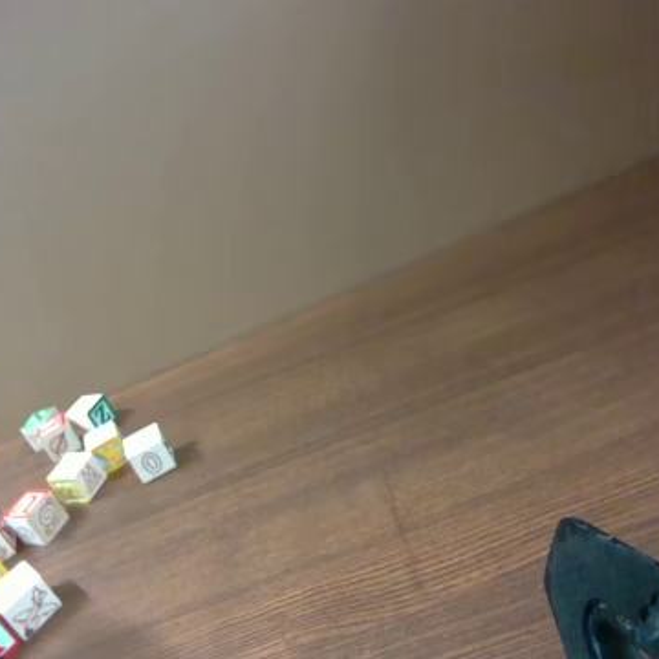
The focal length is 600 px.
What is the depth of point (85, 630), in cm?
35.6
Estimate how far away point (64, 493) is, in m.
0.481
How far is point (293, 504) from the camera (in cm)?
37.7
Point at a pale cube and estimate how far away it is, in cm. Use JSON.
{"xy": [77, 476], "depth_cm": 47.3}
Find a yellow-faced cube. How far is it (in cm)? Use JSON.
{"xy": [103, 440], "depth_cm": 49.6}
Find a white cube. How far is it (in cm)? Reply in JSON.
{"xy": [147, 449], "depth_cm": 46.1}
